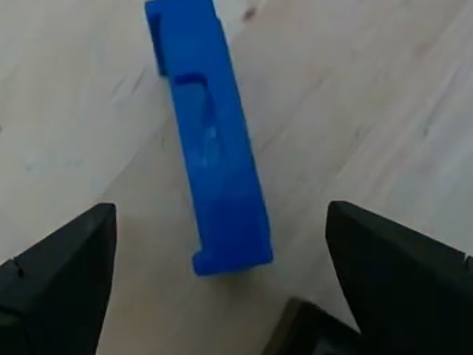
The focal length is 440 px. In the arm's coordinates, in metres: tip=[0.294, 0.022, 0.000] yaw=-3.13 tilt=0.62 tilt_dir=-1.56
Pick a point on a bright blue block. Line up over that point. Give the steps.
Bright blue block: at (209, 135)
Where the gripper would land: (219, 217)
Offset right in the image ≈ -0.004 m
Offset up in the image ≈ 0.014 m
Image right, in the arm's axes = (cos(yaw), sin(yaw)) = (cos(-3.13), sin(-3.13)) = (-1.000, -0.012)
Image up, in the arm's axes = (-sin(yaw), cos(yaw)) = (0.012, -1.000)
Move = offset right * image right + offset up * image up = -0.004 * (-1.000, -0.012) + 0.014 * (0.012, -1.000) = (0.004, -0.014) m
New position = tip + move = (0.294, 0.022) + (0.004, -0.014) = (0.298, 0.008) m
Length of the move = sqrt(0.004^2 + (-0.014)^2) = 0.015 m
Lined up already (within 0.02 m)? 0.015 < 0.02, so yes
